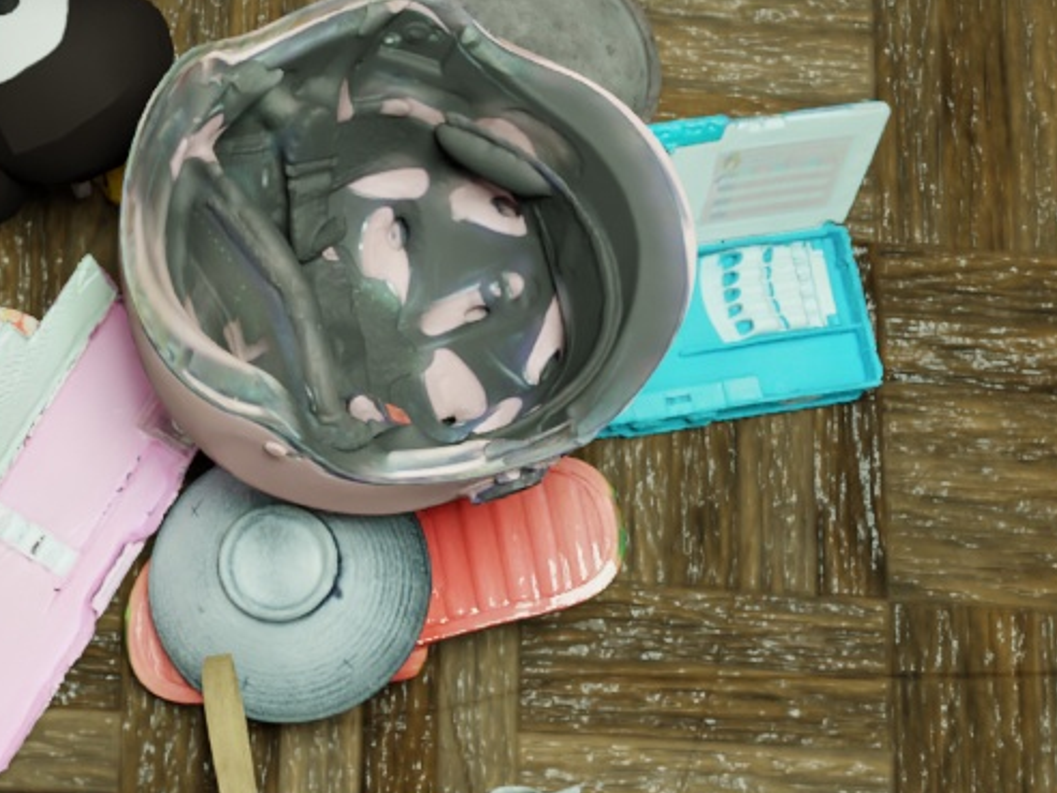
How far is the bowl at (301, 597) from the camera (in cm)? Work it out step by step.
Edges: (137, 580), (431, 580)
Physical span ≈ 13.7 cm
Span in the image = 431 - 137 = 294 px
Focal length ≈ 1970 px
Distance = focal length * physical span / span in the image = 1970 * 13.7 / 294 = 91.8 cm
